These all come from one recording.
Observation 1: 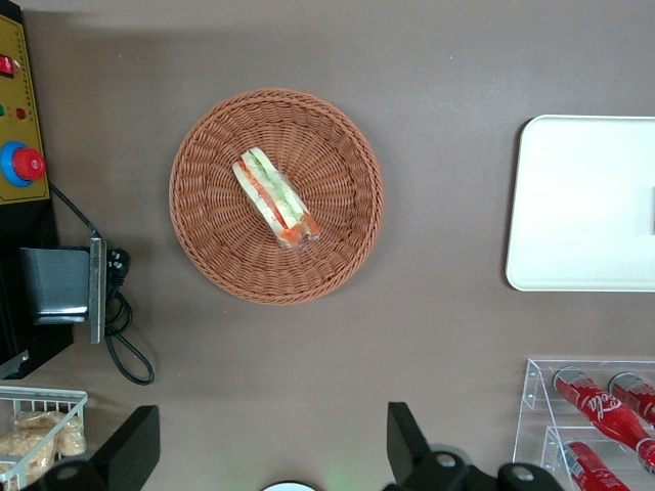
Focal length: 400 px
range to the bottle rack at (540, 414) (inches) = 26.7
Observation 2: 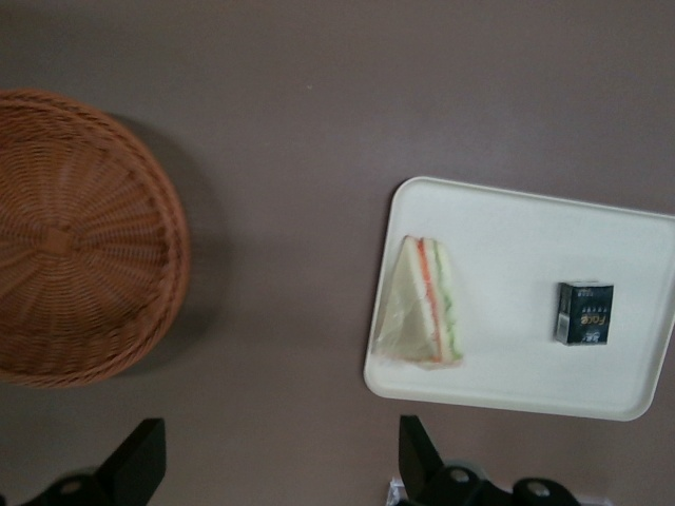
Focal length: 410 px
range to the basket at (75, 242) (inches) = 17.1
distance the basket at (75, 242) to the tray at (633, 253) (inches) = 25.3
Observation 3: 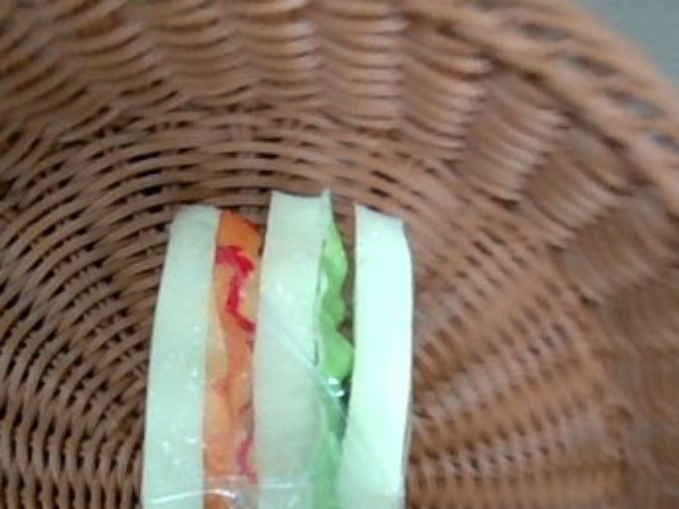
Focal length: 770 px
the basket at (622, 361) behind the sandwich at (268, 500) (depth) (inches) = 2.5
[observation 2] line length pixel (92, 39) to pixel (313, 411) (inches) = 18.8
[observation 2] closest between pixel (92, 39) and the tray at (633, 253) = pixel (92, 39)
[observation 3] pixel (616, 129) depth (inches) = 6.5
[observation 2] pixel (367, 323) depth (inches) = 19.3
